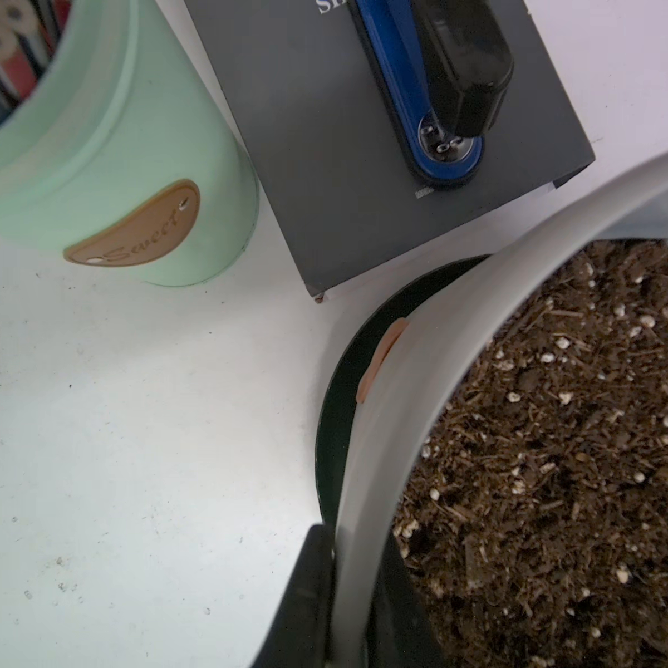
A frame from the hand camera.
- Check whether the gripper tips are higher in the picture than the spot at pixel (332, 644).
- Yes
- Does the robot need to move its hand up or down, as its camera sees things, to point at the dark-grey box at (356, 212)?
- Up
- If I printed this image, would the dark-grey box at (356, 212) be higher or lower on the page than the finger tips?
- Higher
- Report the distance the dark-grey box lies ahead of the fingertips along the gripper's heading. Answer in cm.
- About 14.2 cm
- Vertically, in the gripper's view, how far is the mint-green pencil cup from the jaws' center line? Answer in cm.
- Up by 7.5 cm
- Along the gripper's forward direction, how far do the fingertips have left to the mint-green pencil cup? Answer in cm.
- About 6.2 cm
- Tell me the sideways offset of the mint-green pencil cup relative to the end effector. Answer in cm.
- Left by 7.5 cm
